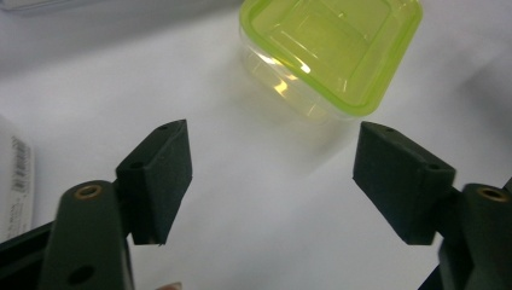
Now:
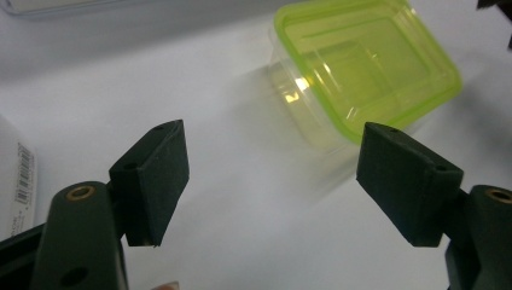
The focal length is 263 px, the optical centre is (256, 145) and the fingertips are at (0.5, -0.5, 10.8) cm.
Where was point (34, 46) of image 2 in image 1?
[27, 41]
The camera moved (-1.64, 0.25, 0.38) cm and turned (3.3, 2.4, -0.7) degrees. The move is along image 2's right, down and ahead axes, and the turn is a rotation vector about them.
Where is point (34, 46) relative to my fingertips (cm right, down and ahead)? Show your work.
Match in image 1: (27, 41)
Lens distortion: small
With the camera's turn undone = (27, 41) rotated by (-3.3, -2.4, 0.7) degrees = (13, 52)
Disparity in x = 13 - 34 = -21 px
Pixels from centre = 13 - 256 = -243 px
Depth = (focal length * move right - pixels from centre * move ahead) / disparity = (263 * (-1.64) - (-243) * 0.38) / (-21) = (-431.32 - (-92.34)) / (-21) = -338.98 / (-21) = 16.1 cm
Right of the camera = (x - centre x) * depth / focal length = (34 - 256) * 16.1 / 263 = -13.6 cm
Down from the camera = (y - centre y) * depth / focal length = (46 - 145) * 16.1 / 263 = -6.1 cm
Offset = (right, down, depth) - fingertips = (-13.6, -6.1, 16.1) - (0.5, -0.5, 10.8) = (-14.1, -5.6, 5.3) cm
Between the fingers? no
